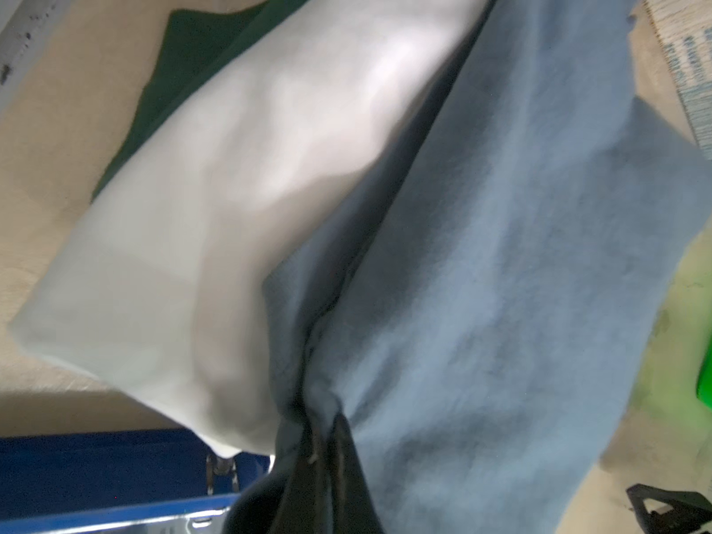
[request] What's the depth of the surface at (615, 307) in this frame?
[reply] Around 12.2 centimeters.
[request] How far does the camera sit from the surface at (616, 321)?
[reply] Around 12.2 centimeters.
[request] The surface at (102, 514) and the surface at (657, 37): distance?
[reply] Around 53.8 centimeters.
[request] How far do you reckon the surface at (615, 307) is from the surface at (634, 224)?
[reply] Around 3.0 centimeters.
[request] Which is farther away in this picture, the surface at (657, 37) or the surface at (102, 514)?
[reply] The surface at (657, 37).
